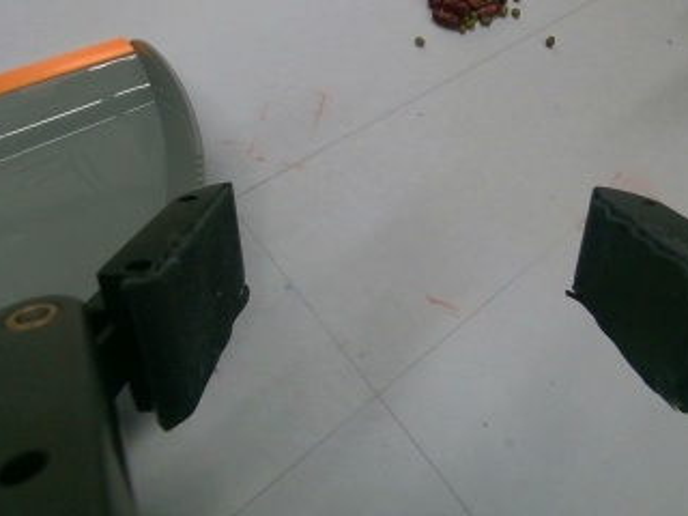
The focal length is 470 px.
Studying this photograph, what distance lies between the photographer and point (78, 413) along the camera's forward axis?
0.055m

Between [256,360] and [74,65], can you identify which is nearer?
[256,360]

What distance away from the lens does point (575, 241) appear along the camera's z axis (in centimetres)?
18.9

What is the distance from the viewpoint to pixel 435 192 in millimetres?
194

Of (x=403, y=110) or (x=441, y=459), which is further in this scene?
(x=403, y=110)

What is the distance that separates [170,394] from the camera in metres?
0.079

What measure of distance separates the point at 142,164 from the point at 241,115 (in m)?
0.045

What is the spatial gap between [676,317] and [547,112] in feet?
0.555

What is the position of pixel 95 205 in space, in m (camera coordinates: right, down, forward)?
(-0.092, -0.020, 0.181)

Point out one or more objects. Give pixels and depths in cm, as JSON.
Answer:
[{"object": "dustpan", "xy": [33, 162], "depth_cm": 18.6}]

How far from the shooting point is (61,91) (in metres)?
0.199

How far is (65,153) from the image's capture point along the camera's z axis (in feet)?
0.620

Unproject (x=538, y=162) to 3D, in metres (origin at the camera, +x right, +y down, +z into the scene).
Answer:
(0.088, -0.043, 0.204)

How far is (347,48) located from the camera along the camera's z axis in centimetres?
22.4

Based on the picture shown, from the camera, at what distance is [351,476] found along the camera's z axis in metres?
0.148

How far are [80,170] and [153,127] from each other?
0.106ft

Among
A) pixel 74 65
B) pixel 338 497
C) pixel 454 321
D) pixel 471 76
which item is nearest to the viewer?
pixel 338 497

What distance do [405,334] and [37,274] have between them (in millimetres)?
129
